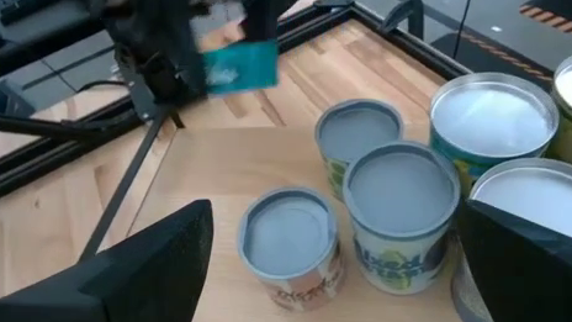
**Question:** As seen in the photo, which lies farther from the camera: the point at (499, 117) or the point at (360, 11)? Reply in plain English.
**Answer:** the point at (360, 11)

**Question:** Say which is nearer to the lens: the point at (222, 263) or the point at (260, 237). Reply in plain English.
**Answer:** The point at (260, 237) is closer.

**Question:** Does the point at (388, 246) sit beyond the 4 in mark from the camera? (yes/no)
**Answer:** Yes

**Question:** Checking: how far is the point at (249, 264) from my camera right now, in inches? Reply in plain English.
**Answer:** That's 9.6 in.

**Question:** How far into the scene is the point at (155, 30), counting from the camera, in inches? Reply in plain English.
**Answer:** The depth is 12.3 in.

